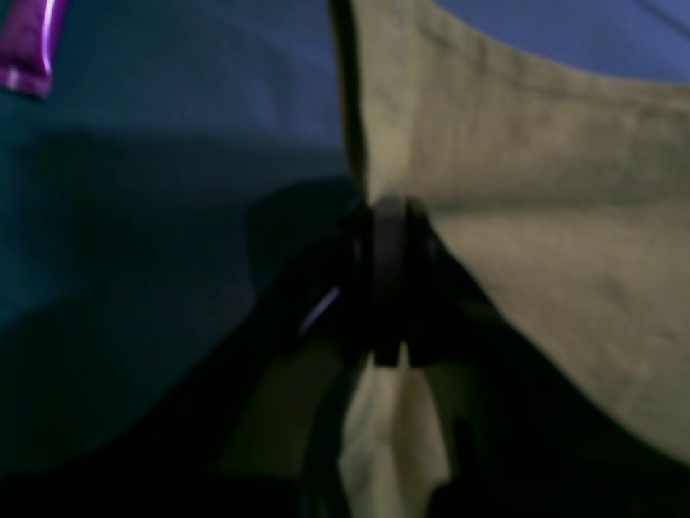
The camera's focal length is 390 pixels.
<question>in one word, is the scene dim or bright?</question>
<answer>dim</answer>
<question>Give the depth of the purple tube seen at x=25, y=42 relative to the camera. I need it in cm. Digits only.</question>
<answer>15.1</answer>
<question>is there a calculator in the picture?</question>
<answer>no, there isn't one</answer>
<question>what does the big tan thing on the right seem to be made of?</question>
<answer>it looks like it's made of fabric.</answer>
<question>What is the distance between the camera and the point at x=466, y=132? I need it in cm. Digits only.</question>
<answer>15.4</answer>
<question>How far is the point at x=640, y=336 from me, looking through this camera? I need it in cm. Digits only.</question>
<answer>15.6</answer>
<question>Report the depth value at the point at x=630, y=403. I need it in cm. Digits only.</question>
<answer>15.4</answer>
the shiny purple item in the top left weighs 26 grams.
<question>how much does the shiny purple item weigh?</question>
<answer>it weighs 26 grams.</answer>
